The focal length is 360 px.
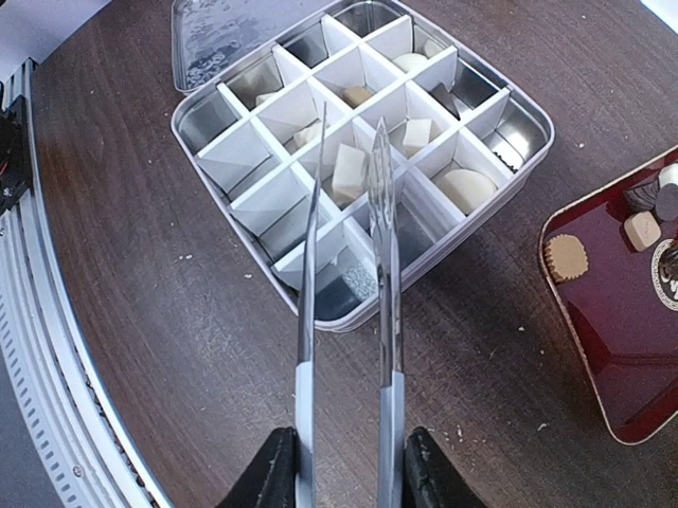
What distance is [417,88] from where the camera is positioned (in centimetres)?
20.0

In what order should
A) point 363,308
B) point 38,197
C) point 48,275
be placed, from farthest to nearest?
point 38,197 → point 48,275 → point 363,308

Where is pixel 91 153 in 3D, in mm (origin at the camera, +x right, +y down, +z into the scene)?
(-255, -98, 291)

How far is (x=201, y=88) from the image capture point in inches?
8.44

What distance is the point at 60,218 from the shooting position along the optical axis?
0.909 feet

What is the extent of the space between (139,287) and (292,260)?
149 mm

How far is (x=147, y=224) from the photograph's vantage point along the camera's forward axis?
25.9cm

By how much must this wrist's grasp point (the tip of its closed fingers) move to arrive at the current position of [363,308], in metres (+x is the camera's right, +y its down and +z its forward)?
(0.007, -0.028, 0.074)

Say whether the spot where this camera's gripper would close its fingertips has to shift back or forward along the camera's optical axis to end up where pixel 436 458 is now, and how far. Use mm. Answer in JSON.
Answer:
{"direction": "back", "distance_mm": 21}

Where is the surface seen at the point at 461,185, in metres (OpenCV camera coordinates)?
(0.070, -0.039, 0.206)

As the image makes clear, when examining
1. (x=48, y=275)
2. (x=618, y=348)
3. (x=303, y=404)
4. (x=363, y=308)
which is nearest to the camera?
(x=303, y=404)

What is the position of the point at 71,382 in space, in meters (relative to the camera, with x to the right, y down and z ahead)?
(-0.235, 0.113, 0.232)

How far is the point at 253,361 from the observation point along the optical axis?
0.729 feet

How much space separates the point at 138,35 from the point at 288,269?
379mm

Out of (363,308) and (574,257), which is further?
(574,257)

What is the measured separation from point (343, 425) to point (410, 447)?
0.140 meters

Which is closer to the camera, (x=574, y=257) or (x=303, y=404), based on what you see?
(x=303, y=404)

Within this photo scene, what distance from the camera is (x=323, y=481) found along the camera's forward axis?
19.7 centimetres

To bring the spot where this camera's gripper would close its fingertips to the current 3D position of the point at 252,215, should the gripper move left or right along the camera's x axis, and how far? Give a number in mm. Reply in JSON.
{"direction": "left", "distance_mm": 57}

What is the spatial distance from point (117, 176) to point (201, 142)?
11.4cm

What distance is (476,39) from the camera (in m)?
0.265

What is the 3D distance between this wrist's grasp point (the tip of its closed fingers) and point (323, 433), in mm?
129

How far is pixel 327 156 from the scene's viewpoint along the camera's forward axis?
211 millimetres

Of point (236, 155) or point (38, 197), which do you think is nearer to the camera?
point (236, 155)

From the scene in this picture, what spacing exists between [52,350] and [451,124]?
0.370m

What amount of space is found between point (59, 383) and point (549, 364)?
389 millimetres

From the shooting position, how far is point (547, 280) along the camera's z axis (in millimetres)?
210
